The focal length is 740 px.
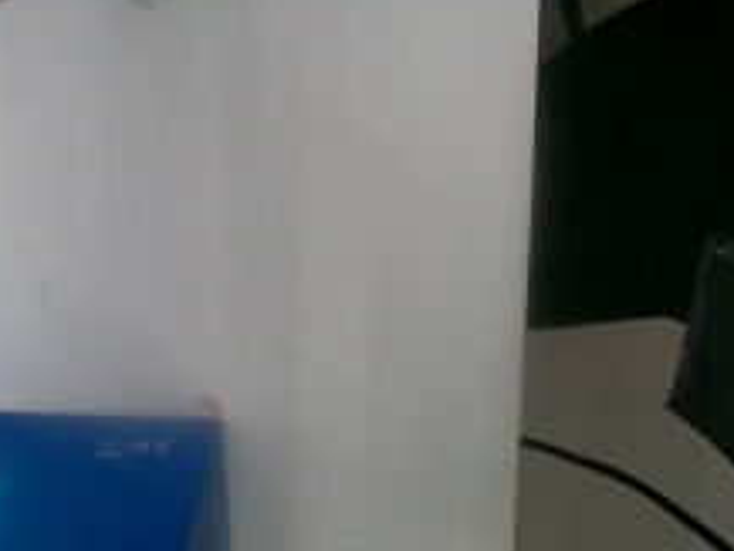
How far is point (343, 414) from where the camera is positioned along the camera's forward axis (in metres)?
0.36

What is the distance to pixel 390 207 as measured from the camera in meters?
0.33

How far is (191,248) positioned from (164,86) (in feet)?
0.24

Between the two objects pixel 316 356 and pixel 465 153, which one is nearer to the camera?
pixel 465 153

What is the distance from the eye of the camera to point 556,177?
46.3 centimetres

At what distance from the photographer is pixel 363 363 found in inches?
13.77

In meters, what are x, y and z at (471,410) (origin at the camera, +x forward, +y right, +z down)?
(0.360, 0.047, 0.063)

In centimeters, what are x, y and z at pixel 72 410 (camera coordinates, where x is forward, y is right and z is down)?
(35.0, -14.6, 6.8)

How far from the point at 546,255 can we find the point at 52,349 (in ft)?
0.97

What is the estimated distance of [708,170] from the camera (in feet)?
1.44

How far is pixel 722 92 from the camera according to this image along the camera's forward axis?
43.3 centimetres

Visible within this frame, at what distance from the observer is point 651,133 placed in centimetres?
44.6

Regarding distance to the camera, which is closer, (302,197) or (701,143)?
(302,197)

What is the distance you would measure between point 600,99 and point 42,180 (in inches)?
12.88

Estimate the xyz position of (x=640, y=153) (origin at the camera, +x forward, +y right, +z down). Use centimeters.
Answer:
(44.7, 15.4, -7.1)

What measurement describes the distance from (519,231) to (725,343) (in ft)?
0.81

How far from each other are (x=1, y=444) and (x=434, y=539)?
0.701 ft

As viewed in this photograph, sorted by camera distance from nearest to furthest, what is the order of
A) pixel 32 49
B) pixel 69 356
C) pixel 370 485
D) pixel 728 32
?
pixel 32 49
pixel 69 356
pixel 370 485
pixel 728 32

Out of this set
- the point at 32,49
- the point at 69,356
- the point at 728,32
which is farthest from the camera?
the point at 728,32

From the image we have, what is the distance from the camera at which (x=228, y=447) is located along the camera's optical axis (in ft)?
1.18

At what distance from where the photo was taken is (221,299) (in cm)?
33.6

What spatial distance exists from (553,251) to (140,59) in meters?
0.28

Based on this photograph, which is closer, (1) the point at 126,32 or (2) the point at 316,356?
(1) the point at 126,32
